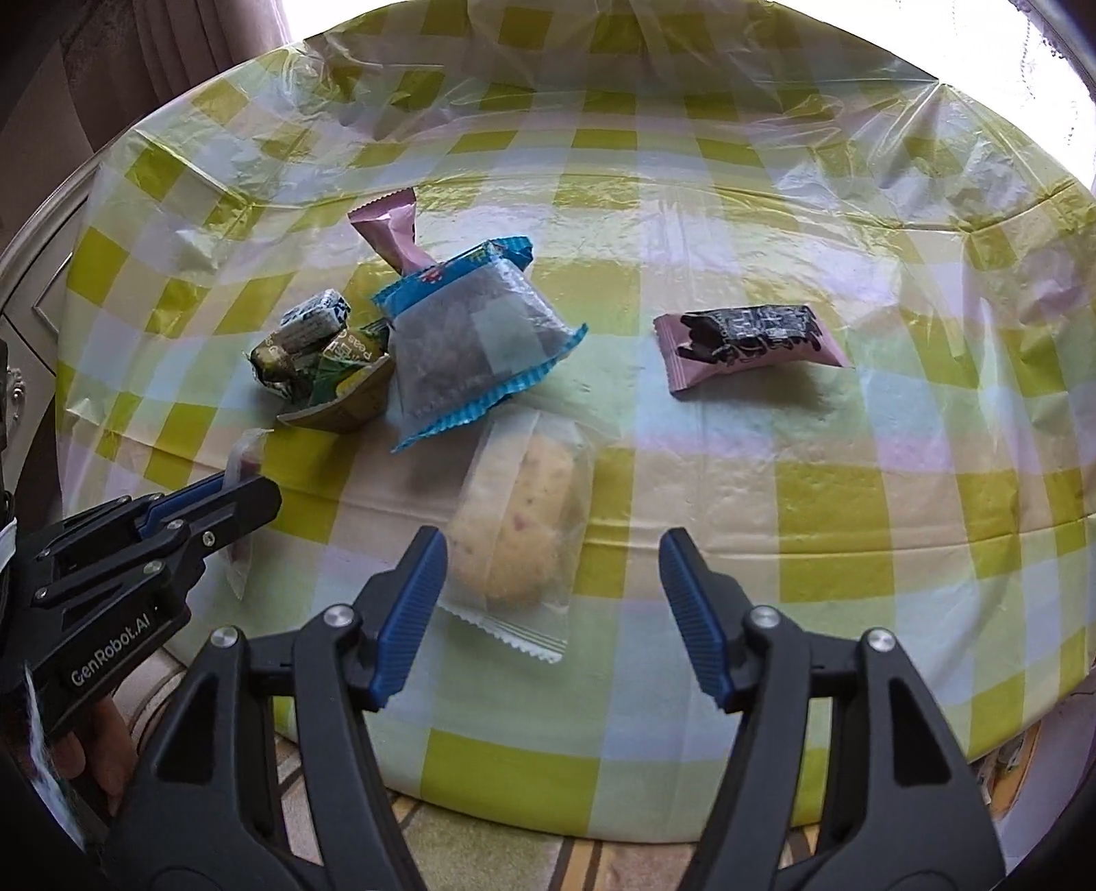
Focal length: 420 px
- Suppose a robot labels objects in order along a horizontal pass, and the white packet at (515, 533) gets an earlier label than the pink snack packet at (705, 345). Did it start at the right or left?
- Left.
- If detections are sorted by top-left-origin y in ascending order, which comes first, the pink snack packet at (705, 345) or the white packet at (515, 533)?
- The pink snack packet.
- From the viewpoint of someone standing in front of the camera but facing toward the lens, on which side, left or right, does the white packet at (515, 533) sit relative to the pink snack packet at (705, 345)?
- Right.
